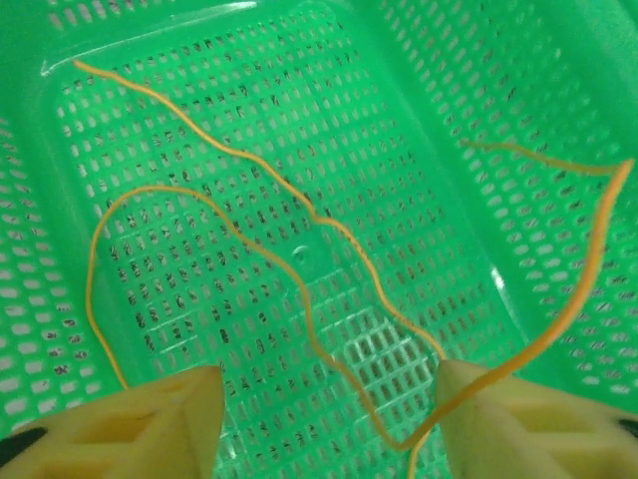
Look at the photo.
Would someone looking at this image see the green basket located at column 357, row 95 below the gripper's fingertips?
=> no
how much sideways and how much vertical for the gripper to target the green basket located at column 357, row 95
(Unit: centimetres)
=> right by 1.8 centimeters / up by 4.9 centimeters
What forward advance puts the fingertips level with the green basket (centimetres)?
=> about 16.9 centimeters
